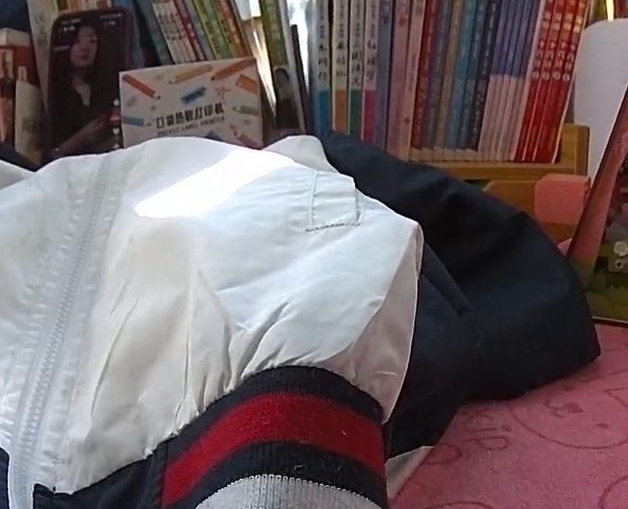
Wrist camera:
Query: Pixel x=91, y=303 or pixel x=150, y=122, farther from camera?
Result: pixel x=150, y=122
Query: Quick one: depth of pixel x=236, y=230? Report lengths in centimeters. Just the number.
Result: 22.1
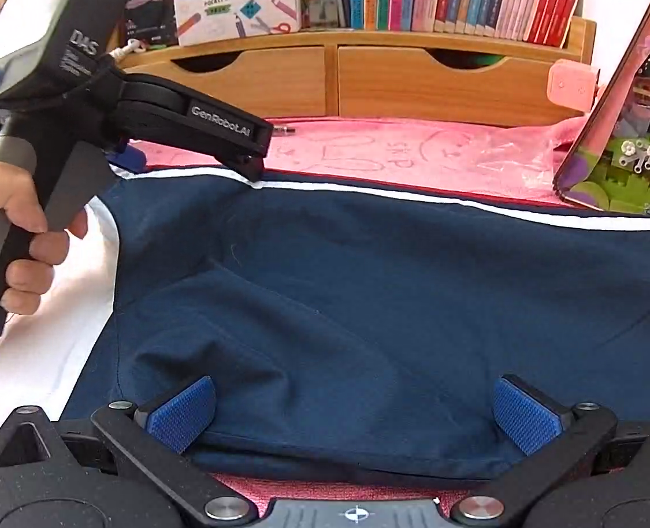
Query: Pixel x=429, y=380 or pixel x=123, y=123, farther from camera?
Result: pixel x=123, y=123
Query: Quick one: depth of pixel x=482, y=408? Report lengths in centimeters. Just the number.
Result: 14.1
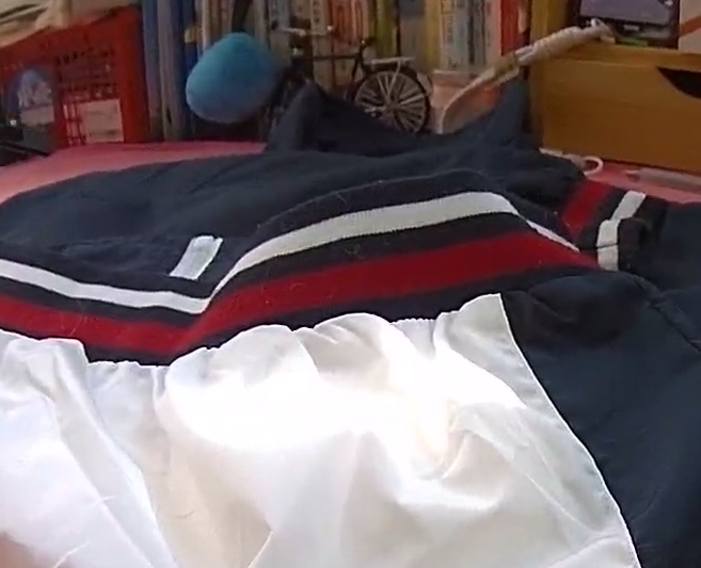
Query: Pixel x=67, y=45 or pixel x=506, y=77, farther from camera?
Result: pixel x=67, y=45
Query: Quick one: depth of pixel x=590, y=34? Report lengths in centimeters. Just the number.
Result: 49.7
